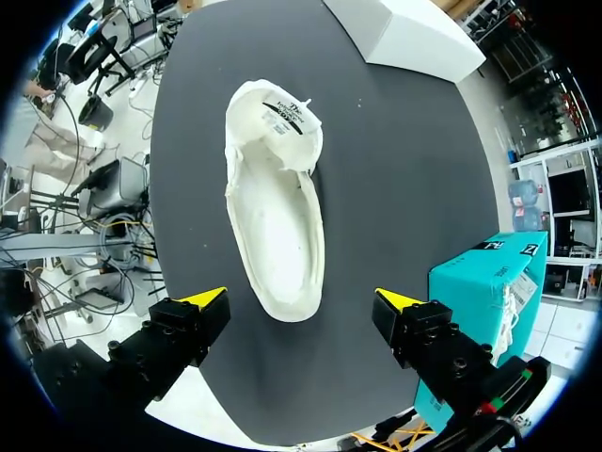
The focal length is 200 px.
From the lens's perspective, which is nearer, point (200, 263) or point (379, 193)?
point (200, 263)

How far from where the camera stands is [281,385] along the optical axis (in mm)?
246

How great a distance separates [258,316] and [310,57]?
1.439 feet

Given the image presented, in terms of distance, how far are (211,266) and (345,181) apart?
0.716 feet

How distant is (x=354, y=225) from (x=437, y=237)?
16.3 cm

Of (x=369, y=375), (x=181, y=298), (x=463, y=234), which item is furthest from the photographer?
(x=463, y=234)

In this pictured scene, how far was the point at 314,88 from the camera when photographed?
10.64 inches

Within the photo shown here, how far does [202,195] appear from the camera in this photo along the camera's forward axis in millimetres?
247

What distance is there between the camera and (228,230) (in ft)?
0.816

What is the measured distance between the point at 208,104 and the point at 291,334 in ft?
1.218

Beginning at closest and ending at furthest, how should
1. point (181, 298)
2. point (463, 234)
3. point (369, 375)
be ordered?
1. point (181, 298)
2. point (369, 375)
3. point (463, 234)

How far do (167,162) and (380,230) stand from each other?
333mm

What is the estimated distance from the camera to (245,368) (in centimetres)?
24.2

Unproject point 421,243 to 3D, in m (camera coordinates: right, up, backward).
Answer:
(0.192, -0.034, -0.279)

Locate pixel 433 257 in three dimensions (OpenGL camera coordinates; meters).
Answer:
(0.221, -0.060, -0.281)

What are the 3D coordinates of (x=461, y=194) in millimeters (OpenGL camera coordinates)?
(310, 54, -295)

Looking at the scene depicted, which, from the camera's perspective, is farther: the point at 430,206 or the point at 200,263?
the point at 430,206

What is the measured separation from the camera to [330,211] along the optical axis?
0.865ft

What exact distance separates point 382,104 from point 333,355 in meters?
0.423

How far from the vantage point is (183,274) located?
0.240 meters

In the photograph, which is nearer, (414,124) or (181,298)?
(181,298)

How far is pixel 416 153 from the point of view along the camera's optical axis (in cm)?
28.5

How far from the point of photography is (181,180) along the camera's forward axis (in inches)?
9.61
